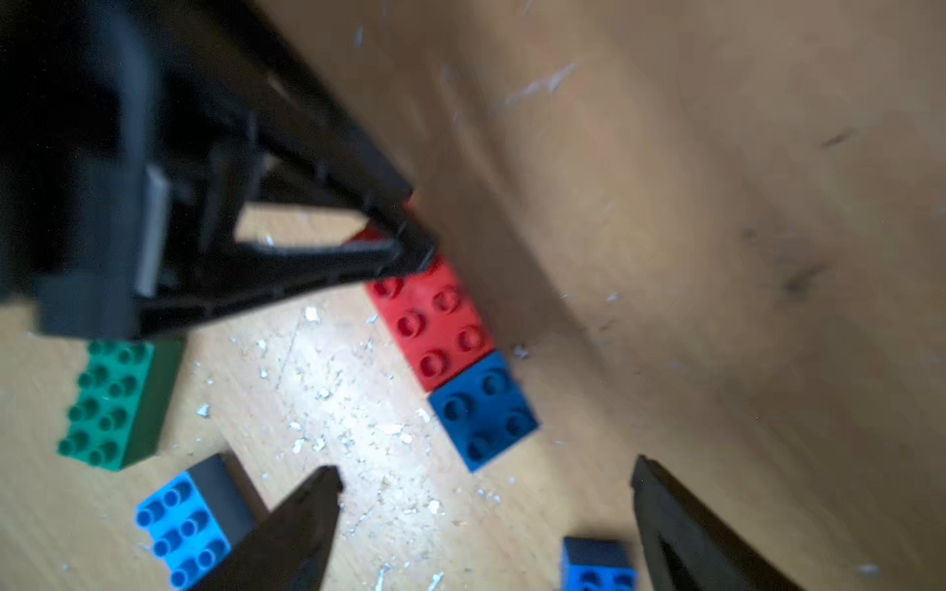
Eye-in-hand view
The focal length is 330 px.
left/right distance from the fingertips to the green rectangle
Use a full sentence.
The left-right offset of the green rectangle with respect to the end effector is 7.2 inches to the left.

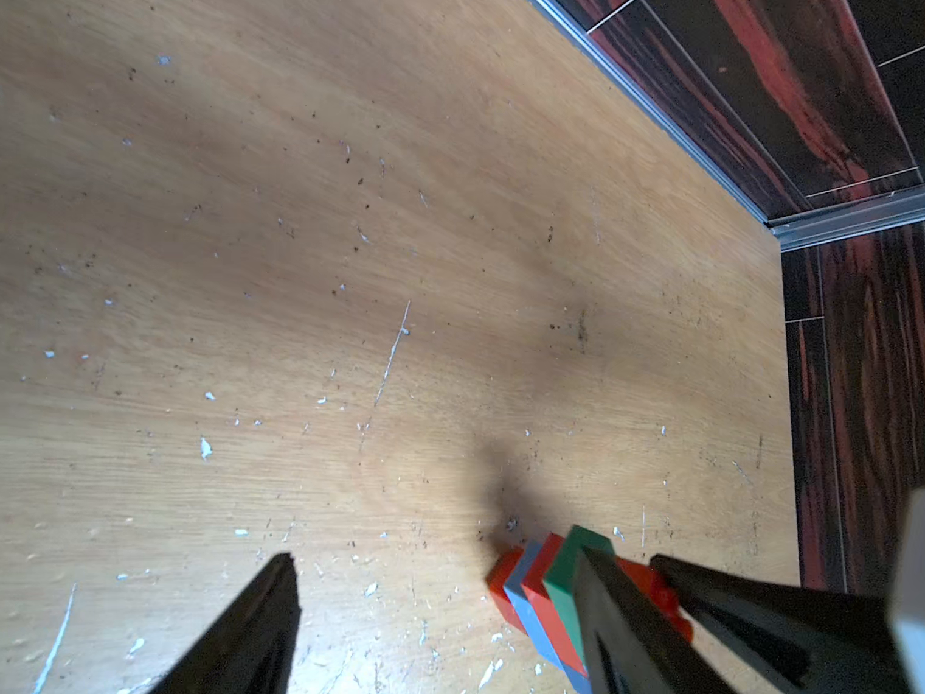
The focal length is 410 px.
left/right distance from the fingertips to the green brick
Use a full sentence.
The left-right offset of the green brick with respect to the end effector is 2.2 inches to the right.

